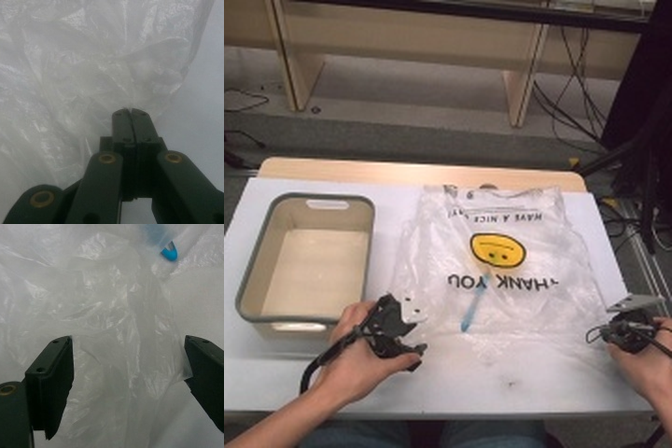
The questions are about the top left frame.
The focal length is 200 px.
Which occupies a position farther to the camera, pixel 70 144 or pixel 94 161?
pixel 70 144

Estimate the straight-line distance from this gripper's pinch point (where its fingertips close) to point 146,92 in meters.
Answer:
0.022

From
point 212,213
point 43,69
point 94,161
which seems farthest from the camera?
point 43,69

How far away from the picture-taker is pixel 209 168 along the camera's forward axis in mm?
132

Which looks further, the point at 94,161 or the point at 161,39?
the point at 161,39

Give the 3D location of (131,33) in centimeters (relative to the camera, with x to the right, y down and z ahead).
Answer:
(1.2, -5.0, 12.8)

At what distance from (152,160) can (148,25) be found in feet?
0.304

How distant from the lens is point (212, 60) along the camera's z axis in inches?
5.89

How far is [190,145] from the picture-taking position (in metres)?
0.133

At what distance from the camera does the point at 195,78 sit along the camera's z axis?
0.143m

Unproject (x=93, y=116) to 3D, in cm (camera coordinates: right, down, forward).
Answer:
(-1.0, 0.2, 10.7)

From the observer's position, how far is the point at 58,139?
101 mm

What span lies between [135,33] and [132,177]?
9.1cm

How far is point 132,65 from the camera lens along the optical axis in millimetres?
120

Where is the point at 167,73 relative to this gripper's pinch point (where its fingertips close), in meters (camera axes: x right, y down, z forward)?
(0.026, -0.030, 0.012)

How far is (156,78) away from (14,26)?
0.089 m

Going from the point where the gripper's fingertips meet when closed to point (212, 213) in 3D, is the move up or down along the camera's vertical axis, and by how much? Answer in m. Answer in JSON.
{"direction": "down", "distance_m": 0.018}

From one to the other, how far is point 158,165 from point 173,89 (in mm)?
65

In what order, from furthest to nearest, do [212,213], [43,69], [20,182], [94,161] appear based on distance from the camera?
1. [43,69]
2. [20,182]
3. [94,161]
4. [212,213]

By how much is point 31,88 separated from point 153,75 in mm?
69

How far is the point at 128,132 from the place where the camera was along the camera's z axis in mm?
87

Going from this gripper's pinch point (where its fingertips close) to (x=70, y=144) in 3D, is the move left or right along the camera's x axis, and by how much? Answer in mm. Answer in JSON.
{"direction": "left", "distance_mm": 29}

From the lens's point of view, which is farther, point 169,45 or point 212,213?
point 169,45

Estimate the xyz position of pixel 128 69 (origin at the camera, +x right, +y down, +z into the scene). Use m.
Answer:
(0.010, -0.025, 0.119)

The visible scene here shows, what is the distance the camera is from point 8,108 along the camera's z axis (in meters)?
0.100

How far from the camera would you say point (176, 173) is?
6.4 centimetres

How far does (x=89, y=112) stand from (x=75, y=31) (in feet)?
0.171
